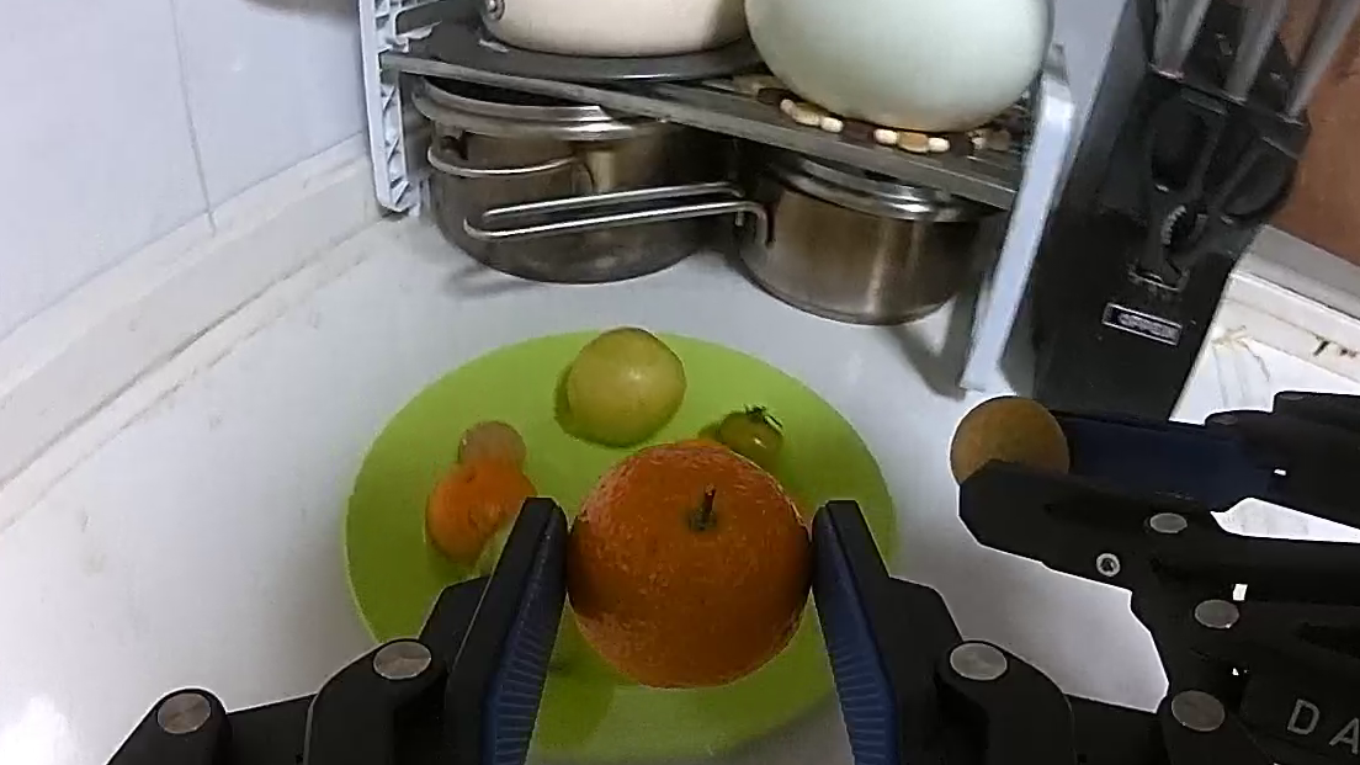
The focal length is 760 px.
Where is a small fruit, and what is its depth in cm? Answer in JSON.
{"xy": [625, 382], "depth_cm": 31.8}
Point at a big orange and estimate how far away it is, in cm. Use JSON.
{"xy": [686, 554], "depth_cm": 10.5}
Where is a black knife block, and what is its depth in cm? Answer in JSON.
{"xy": [1111, 331], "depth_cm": 34.5}
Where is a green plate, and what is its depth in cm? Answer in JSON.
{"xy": [598, 716], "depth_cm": 22.2}
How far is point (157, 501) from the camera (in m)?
0.28
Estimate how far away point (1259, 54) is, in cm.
23.3
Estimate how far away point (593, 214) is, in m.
0.38
